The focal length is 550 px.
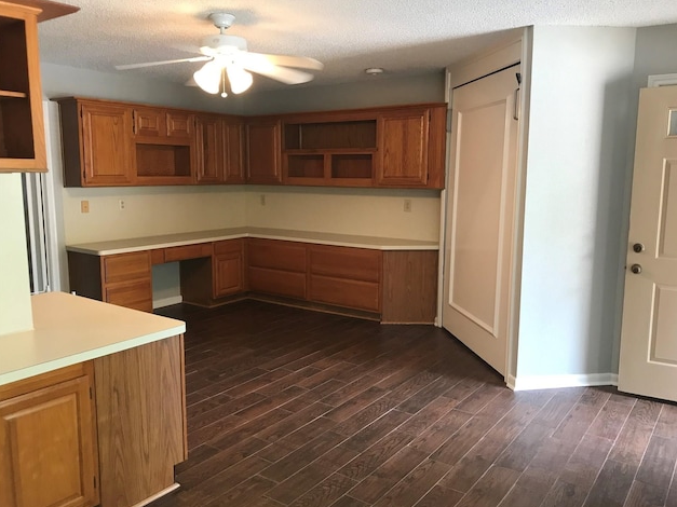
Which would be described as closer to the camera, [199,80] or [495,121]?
[199,80]

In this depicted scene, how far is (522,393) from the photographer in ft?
12.5

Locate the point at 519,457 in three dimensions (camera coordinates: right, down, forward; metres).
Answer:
(0.97, 1.10, 2.95)

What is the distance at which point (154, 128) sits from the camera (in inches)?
213

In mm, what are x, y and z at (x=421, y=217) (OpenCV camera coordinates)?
(846, -368, 5608)

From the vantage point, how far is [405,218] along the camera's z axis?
18.8ft

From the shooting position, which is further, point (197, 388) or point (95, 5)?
point (197, 388)

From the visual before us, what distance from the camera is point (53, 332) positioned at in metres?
2.37

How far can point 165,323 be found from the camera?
2.51 m

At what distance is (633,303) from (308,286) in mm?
3154

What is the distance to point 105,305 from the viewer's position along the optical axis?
2.81 metres

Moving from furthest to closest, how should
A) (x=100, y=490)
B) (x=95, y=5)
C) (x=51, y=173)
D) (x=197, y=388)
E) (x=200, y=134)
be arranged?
(x=200, y=134) > (x=51, y=173) > (x=197, y=388) > (x=95, y=5) > (x=100, y=490)

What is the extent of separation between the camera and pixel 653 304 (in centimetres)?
364

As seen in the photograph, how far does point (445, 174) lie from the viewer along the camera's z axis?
5155 mm

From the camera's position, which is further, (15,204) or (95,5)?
(95,5)

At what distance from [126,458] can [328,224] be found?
416 centimetres

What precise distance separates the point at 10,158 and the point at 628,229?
361cm

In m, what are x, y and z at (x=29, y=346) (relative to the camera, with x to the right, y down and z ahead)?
(-1.22, 0.37, 2.18)

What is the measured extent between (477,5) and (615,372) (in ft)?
8.76

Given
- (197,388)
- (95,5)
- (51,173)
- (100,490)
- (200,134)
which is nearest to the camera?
(100,490)

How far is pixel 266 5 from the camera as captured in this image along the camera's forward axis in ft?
10.1

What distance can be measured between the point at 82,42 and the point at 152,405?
291 centimetres

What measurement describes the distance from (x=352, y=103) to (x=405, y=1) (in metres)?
2.87
